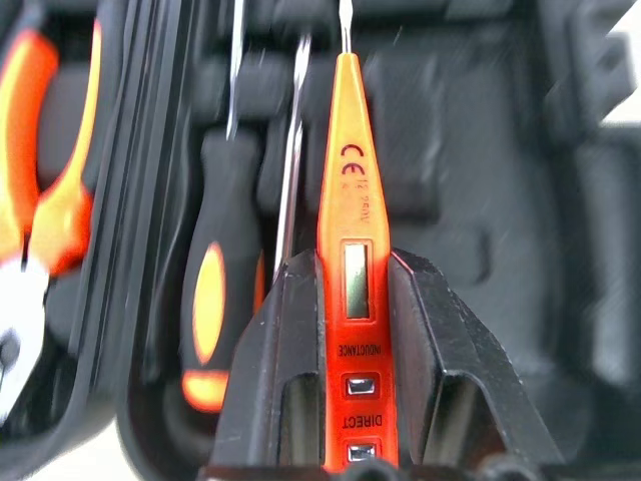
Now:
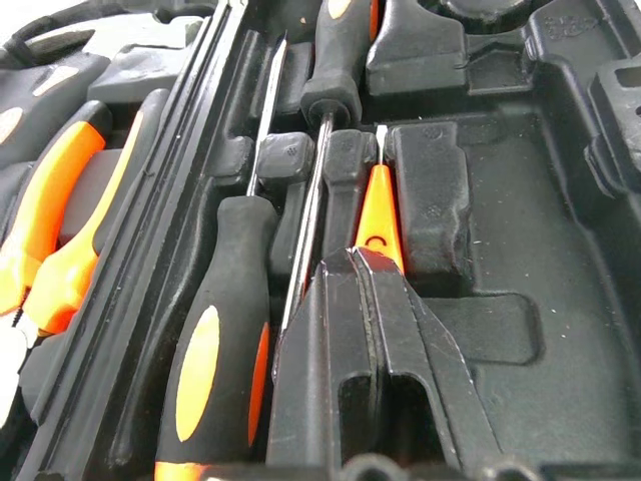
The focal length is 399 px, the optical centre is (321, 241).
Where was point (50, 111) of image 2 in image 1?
out of view
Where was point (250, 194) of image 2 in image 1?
[232, 133]
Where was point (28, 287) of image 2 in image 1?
[26, 233]
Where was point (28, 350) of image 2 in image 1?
[45, 293]
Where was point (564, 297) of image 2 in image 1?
[512, 226]
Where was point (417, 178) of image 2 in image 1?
[394, 119]
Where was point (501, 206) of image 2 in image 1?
[468, 140]
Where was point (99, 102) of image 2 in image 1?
[42, 11]
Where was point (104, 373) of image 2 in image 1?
[124, 310]
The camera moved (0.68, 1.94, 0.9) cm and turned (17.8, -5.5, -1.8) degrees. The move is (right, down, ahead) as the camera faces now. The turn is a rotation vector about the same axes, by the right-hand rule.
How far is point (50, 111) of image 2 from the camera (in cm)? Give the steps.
Same point in image 1: out of view, so can't triangulate
Depth ≈ 16.3 cm
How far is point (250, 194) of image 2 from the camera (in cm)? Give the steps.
Same point in image 1: (232, 133)
Lens distortion: small
Without the rotation = (232, 133) rotated by (-17.8, 5.5, 1.8) degrees = (275, 258)
Parallax in y = 258 - 194 = 64 px
Pixels from centre = 258 - 241 = 17 px
Depth = (focal length * move down - pixels from centre * move ahead) / parallax = (399 * 1.94 - 17 * 0.9) / 64 = (774.06 - 15.3) / 64 = 758.76 / 64 = 11.9 cm
